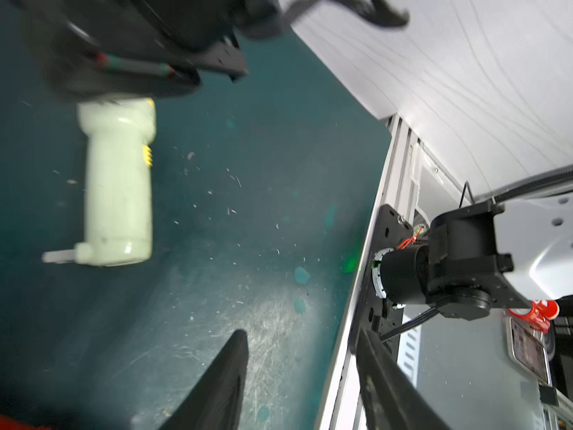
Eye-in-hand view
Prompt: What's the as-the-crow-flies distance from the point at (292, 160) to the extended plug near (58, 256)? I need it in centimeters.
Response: ~22 centimeters

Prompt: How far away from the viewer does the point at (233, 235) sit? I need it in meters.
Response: Maybe 0.23 meters.

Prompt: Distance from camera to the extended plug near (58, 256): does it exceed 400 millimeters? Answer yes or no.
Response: no

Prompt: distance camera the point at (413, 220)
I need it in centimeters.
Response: Its depth is about 39 centimeters.

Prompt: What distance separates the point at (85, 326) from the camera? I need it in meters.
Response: 0.17 meters or so.

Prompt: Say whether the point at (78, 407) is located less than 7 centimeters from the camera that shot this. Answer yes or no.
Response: no

